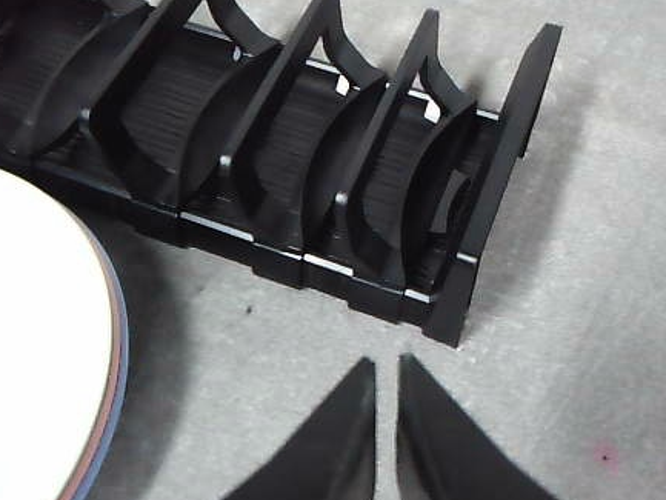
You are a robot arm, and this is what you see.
please estimate depth for the surface at (629, 317)
Use a full sentence.
=> The distance between the camera and the surface at (629, 317) comes out to 0.295 m.
How far off is the rack located at (236, 140) from whoever took this picture? Use a full sentence.
=> The estimated depth of the rack located at (236, 140) from the camera is 0.257 m.
Camera distance of the surface at (311, 360)? Use a full sentence.
=> Looking through the camera, the surface at (311, 360) is about 0.298 m away.
